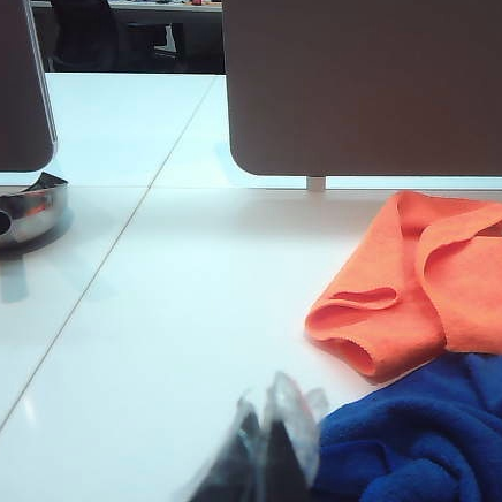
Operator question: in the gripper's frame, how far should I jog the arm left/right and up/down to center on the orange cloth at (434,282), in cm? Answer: right 10.2 centimeters; down 15.6 centimeters
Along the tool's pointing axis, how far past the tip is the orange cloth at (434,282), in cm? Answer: 27.1 centimeters
